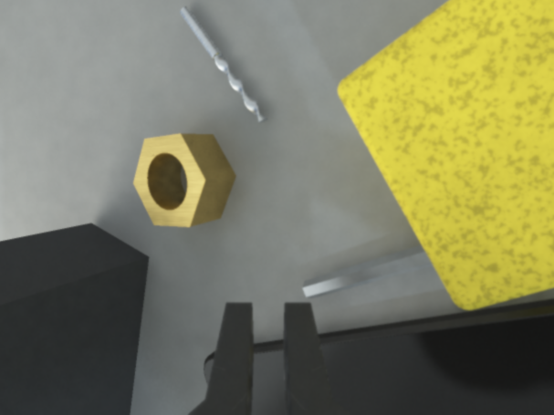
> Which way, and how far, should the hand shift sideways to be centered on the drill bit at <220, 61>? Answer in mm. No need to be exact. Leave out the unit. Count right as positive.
-20
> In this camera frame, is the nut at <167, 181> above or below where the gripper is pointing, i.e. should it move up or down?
up
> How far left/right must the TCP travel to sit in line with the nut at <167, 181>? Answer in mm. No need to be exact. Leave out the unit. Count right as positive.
-47
